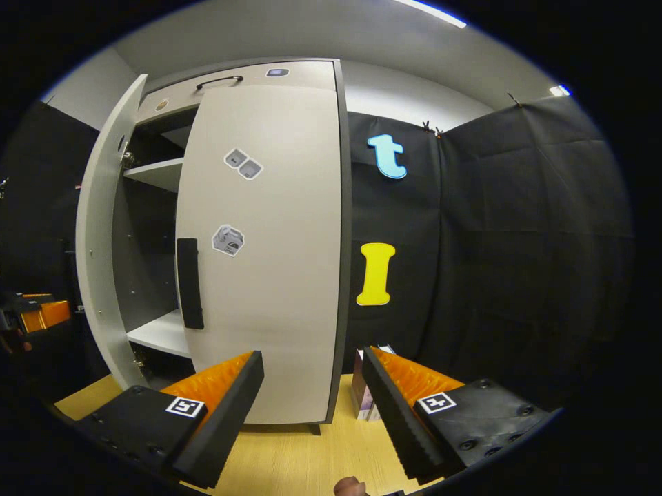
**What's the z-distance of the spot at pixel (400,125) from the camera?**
roughly 101.8 cm

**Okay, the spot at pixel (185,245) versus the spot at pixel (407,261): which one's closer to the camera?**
the spot at pixel (185,245)

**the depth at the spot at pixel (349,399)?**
roughly 61.1 cm

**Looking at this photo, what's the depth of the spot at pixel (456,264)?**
roughly 93.6 cm

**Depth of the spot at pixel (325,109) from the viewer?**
roughly 32.1 cm

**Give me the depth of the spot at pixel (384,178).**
roughly 98.6 cm

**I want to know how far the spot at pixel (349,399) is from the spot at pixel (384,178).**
roughly 107.1 cm

